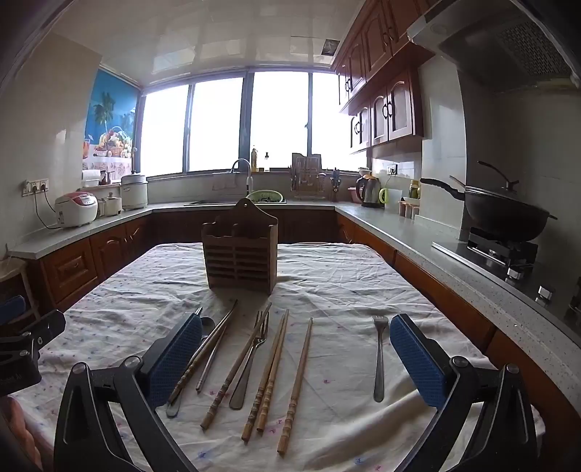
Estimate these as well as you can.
**Is point <258, 396> farther from the camera than point <215, 119>?**
No

**From where this photo was taken, how far away is point <305, 203>? (Unit: m) Roughly is fine.**
1.6 metres

**For point <320, 149> and point <425, 176>, how much farther from the camera is the first? (Unit: m) Roughly is fine.**
1.2 metres

**If I drew a straight line from point <215, 119> to point <336, 162>, how long would it be? (Unit: m) Roughly is fine.**
1.4 metres

